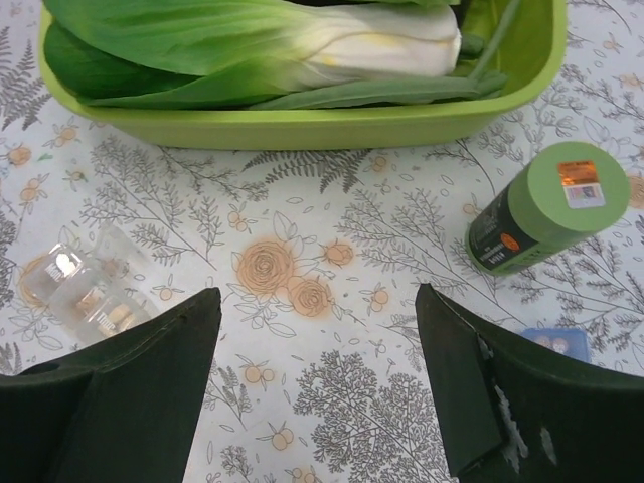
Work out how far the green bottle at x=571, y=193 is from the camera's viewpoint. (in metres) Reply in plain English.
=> Along the camera's viewing axis, the green bottle at x=571, y=193 is 0.192 metres out.
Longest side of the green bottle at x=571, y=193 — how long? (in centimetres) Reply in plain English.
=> At its longest, the green bottle at x=571, y=193 measures roughly 10.7 centimetres.
